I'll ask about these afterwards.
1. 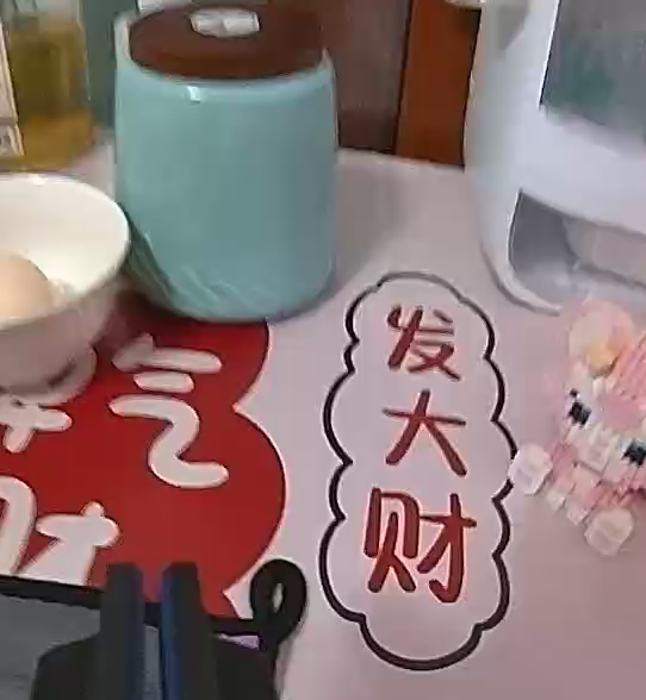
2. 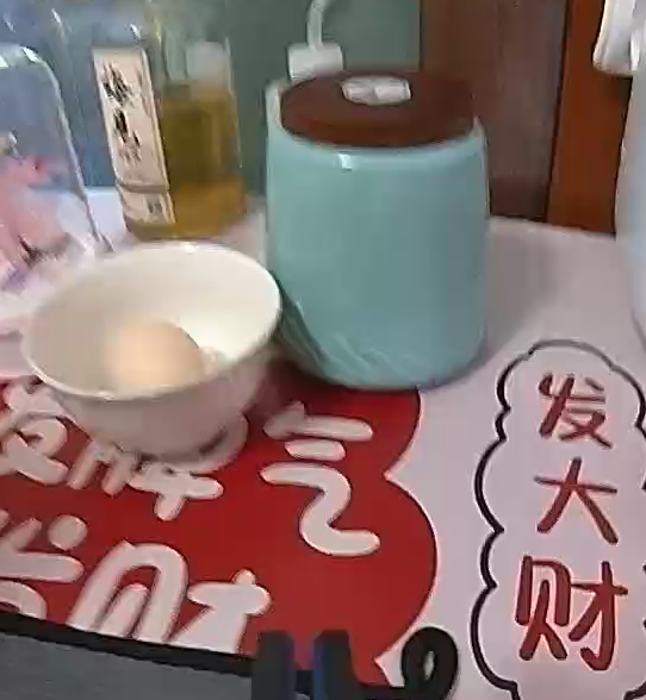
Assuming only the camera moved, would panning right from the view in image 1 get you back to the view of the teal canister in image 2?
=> No.
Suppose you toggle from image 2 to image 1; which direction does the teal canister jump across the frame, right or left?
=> Left.
